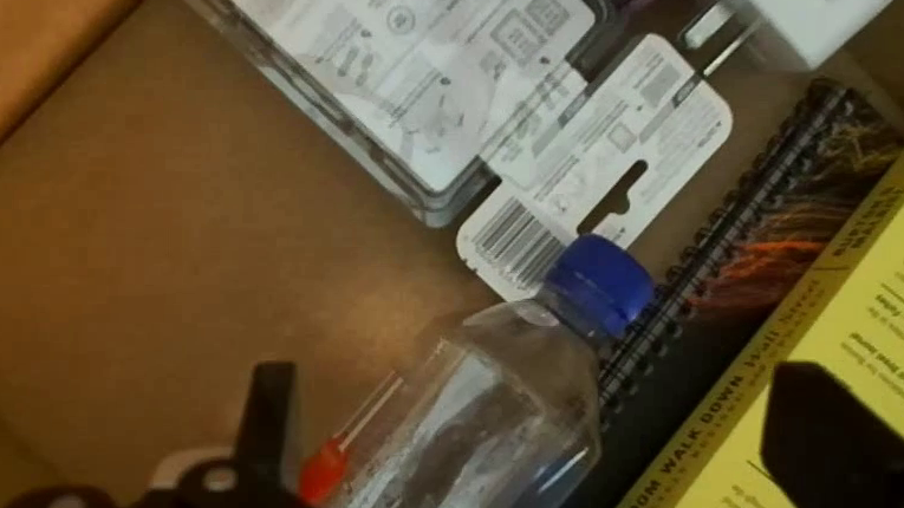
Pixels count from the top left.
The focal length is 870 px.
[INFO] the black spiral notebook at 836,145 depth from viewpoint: 31 cm
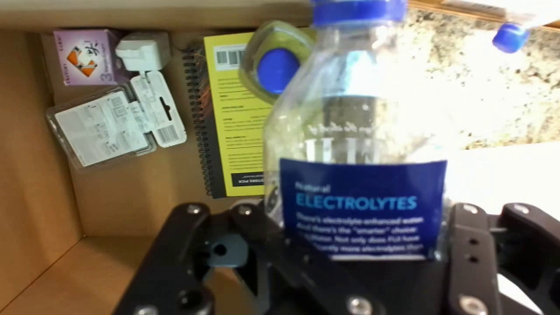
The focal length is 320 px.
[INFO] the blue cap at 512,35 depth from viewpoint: 34 cm
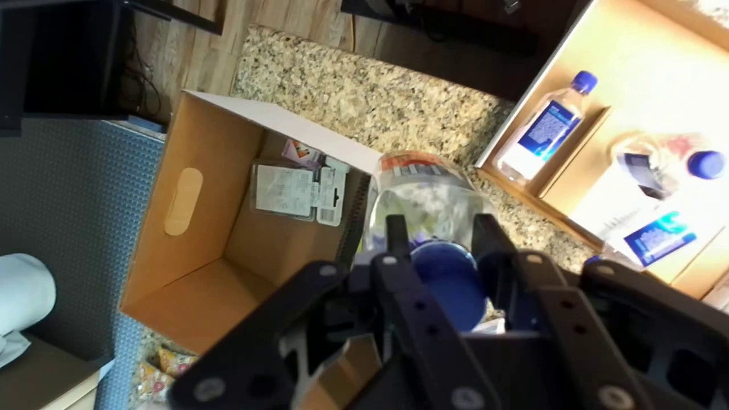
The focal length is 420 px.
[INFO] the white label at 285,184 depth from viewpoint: 73 cm
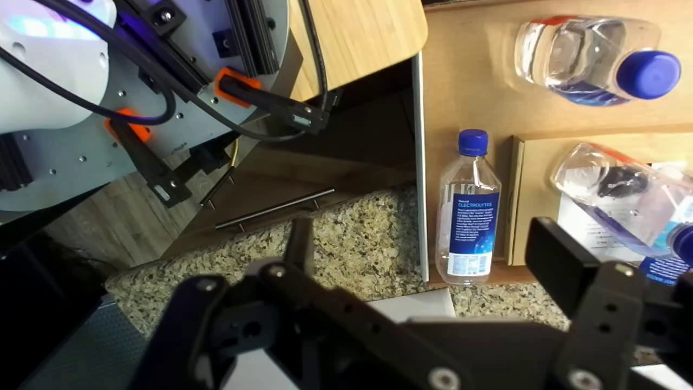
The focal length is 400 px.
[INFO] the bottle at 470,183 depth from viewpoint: 42 cm
